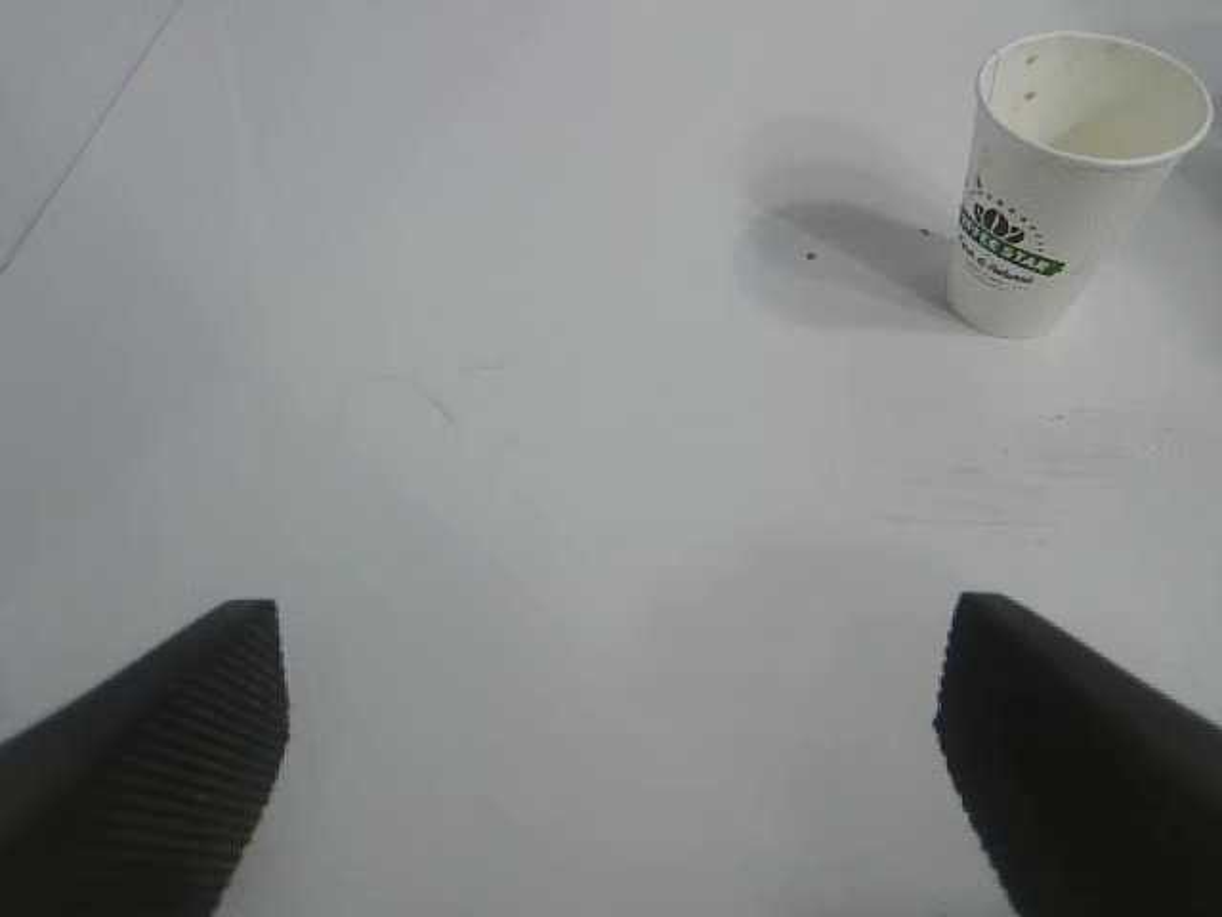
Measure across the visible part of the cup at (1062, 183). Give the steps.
True span ≈ 7.7 cm
Edges: (975, 113), (1123, 232)
Span in pixels = √((1123 − 975)² + (232 − 113)²) = 190 px
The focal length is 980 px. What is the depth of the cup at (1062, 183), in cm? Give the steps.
Distance = focal length × true span ÷ span in pixels = 980 × 7.7 ÷ 190 = 39.7 cm
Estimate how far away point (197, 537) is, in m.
0.412
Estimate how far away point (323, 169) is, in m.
0.544
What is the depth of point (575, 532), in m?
0.409
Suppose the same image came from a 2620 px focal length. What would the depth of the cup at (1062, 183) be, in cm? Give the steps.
Distance = focal length × true span ÷ span in pixels = 2620 × 7.7 ÷ 190 = 106.2 cm
